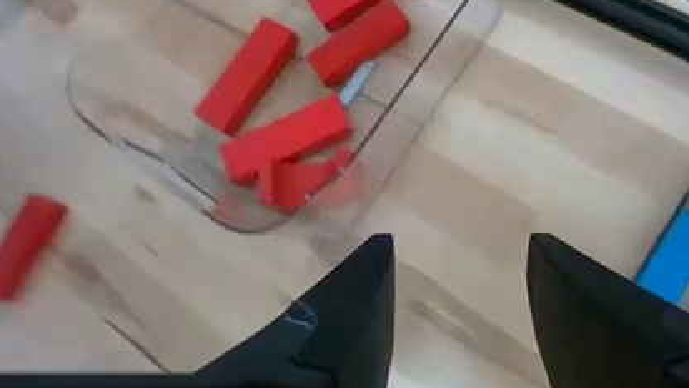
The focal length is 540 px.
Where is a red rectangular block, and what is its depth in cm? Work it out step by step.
Pixel: (378, 30)
Edges: (316, 74), (401, 13)
Size in pixels = sqrt((401 - 316)^2 + (74 - 13)^2) = 105 px
True size ≈ 7.4 cm
Distance from the camera = focal length * true size / size in pixels = 540 * 7.4 / 105 = 38.1 cm
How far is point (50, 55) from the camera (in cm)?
44.7
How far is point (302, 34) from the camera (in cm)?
41.3
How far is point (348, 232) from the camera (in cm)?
36.3
